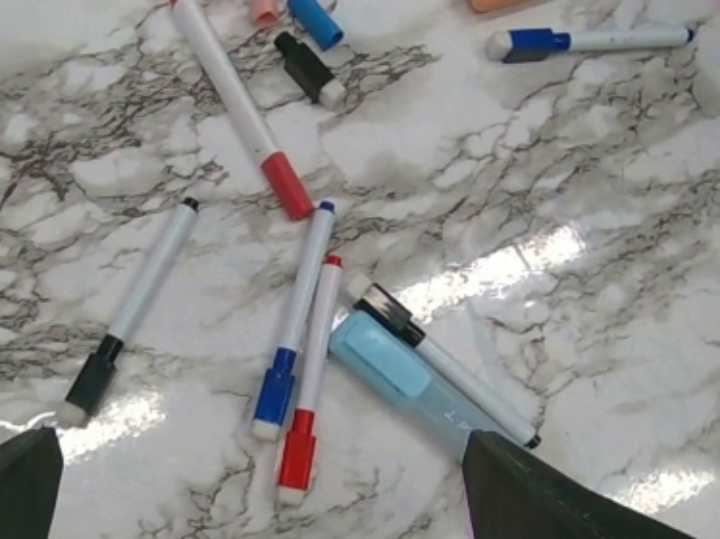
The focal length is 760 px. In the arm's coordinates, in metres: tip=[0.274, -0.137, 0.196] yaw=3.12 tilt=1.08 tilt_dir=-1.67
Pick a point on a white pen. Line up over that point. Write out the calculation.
White pen: at (540, 45)
Going straight down, the gripper lands at: (221, 482)
Offset right in the picture ≈ 0.152 m
Offset up in the picture ≈ 0.209 m
Picture right, in the arm's axes = (cos(yaw), sin(yaw)) = (cos(3.12), sin(3.12)) = (-1.000, 0.022)
Picture up, in the arm's axes = (-sin(yaw), cos(yaw)) = (-0.022, -1.000)
Move = offset right × picture right + offset up × picture up = 0.152 × (-1.000, 0.022) + 0.209 × (-0.022, -1.000) = (-0.157, -0.206) m
Target = tip + move = (0.274, -0.137) + (-0.157, -0.206) = (0.117, -0.343) m
Distance to move = √((-0.157)² + (-0.206)²) = 0.259 m
Lined up already (within 0.02 m)? 0.259 ≥ 0.02, so no
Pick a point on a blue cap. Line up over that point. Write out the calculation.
Blue cap: at (324, 31)
Going straight down, the gripper lands at: (221, 482)
Offset right in the picture ≈ 0.044 m
Offset up in the picture ≈ 0.209 m
Picture right, in the arm's axes = (cos(yaw), sin(yaw)) = (cos(3.12), sin(3.12)) = (-1.000, 0.022)
Picture up, in the arm's axes = (-sin(yaw), cos(yaw)) = (-0.022, -1.000)
Move = offset right × picture right + offset up × picture up = 0.044 × (-1.000, 0.022) + 0.209 × (-0.022, -1.000) = (-0.049, -0.208) m
Target = tip + move = (0.274, -0.137) + (-0.049, -0.208) = (0.225, -0.345) m
Distance to move = √((-0.049)² + (-0.208)²) = 0.214 m
Lined up already (within 0.02 m)? 0.214 ≥ 0.02, so no
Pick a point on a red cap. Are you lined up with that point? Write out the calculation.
Red cap: at (278, 170)
Going straight down, the gripper lands at: (221, 482)
Offset right in the picture ≈ 0.023 m
Offset up in the picture ≈ 0.139 m
Picture right, in the arm's axes = (cos(yaw), sin(yaw)) = (cos(3.12), sin(3.12)) = (-1.000, 0.022)
Picture up, in the arm's axes = (-sin(yaw), cos(yaw)) = (-0.022, -1.000)
Move = offset right × picture right + offset up × picture up = 0.023 × (-1.000, 0.022) + 0.139 × (-0.022, -1.000) = (-0.026, -0.138) m
Target = tip + move = (0.274, -0.137) + (-0.026, -0.138) = (0.248, -0.275) m
Distance to move = √((-0.026)² + (-0.138)²) = 0.140 m
Lined up (within 0.02 m)? 0.140 ≥ 0.02, so no
